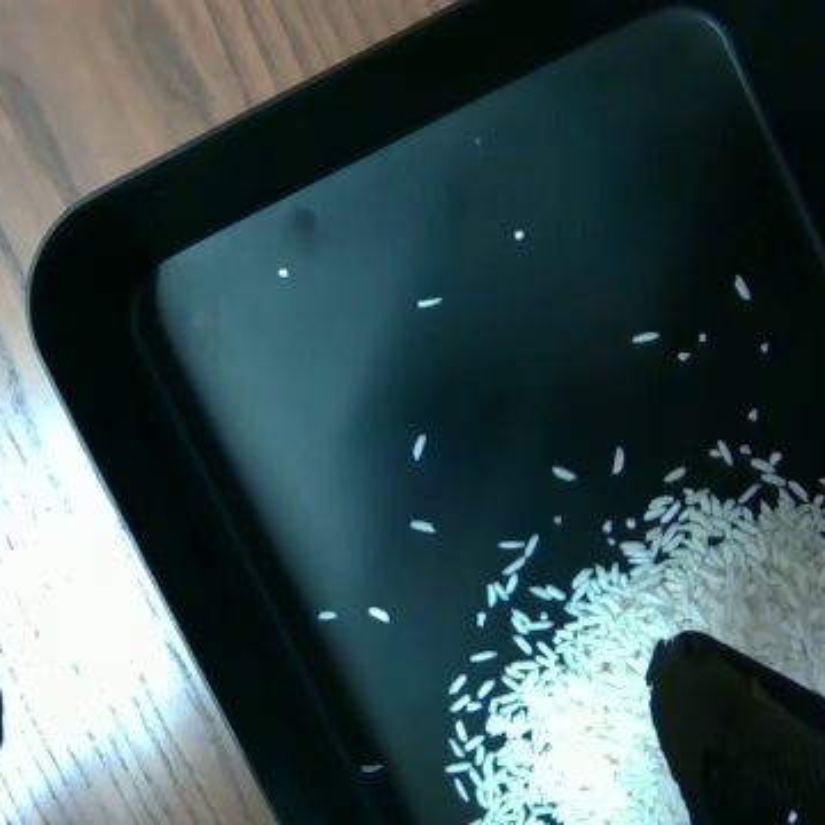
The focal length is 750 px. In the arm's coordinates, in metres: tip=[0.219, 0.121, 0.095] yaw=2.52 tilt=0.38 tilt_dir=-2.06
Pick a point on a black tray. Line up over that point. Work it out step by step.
Black tray: pixel (255, 386)
Going straight down, the gripper lands at: (335, 512)
Offset right in the image ≈ -0.021 m
Offset up in the image ≈ 0.033 m
Image right, in the arm's axes = (cos(yaw), sin(yaw)) = (cos(2.52), sin(2.52)) = (-0.813, 0.582)
Image up, in the arm's axes = (-sin(yaw), cos(yaw)) = (-0.582, -0.813)
Move = offset right × image right + offset up × image up = -0.021 × (-0.813, 0.582) + 0.033 × (-0.582, -0.813) = (-0.002, -0.039) m
Target = tip + move = (0.219, 0.121) + (-0.002, -0.039) = (0.217, 0.082) m
Distance to move = √((-0.002)² + (-0.039)²) = 0.039 m
Lined up before moving (within 0.02 m)? 0.039 ≥ 0.02, so no
